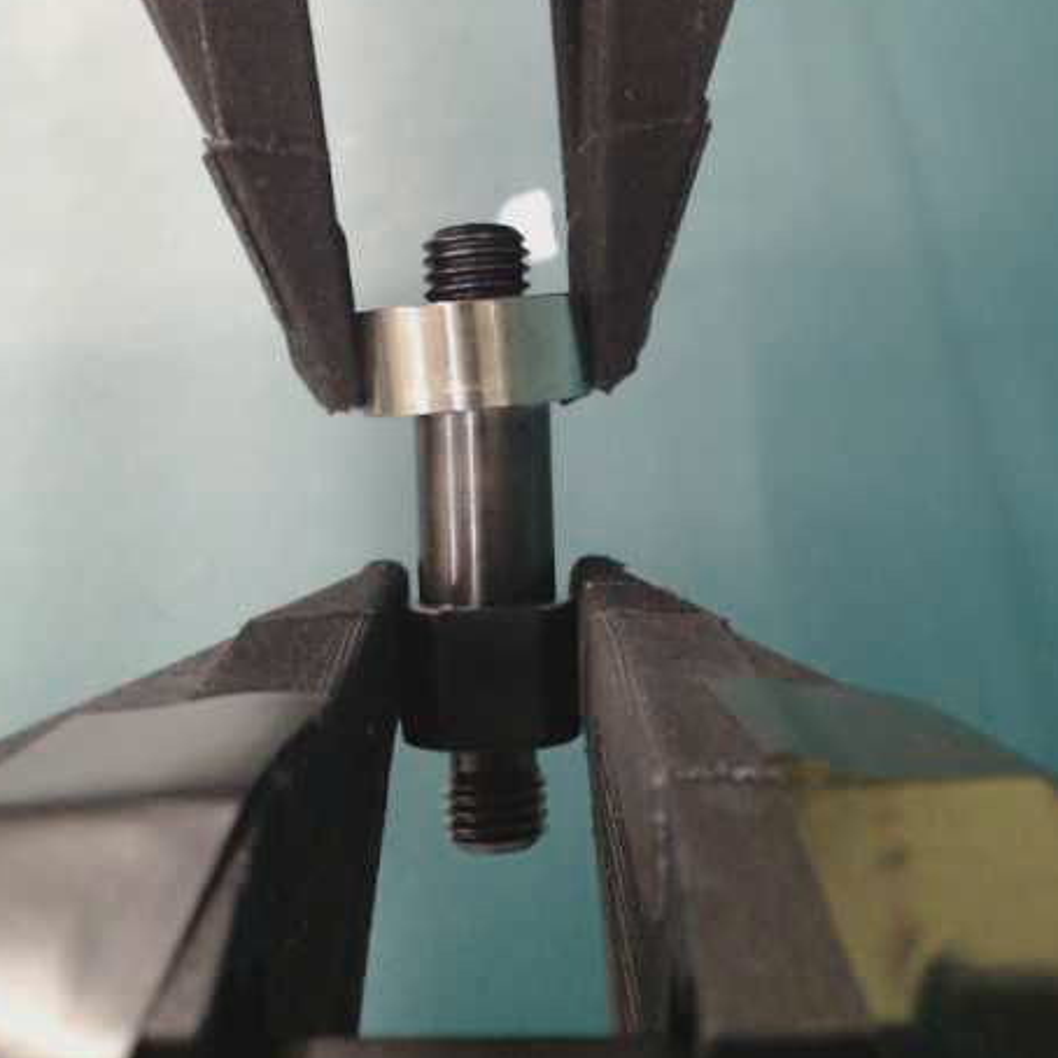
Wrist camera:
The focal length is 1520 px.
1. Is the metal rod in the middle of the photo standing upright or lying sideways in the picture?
It is upright in the picture.
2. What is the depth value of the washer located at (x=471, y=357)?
Roughly 0.155m.
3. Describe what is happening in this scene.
Two pairs of dark gripper jaws, one from the top and one from the bottom, face each other against a pale-to-teal background. The upper pair is on either side of a shiny silvery ring, and the lower pair is on either side of a black collar. A dark metal rod with threaded ends runs through the middle.
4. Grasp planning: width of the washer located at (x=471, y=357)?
I'd estimate 0.011m.
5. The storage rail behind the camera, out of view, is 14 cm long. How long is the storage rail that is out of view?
14 cm
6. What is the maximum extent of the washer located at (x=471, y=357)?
My estimate is 0.022m.
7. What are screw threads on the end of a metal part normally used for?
They are normally used to fasten the part by screwing it into a threaded hole or nut.
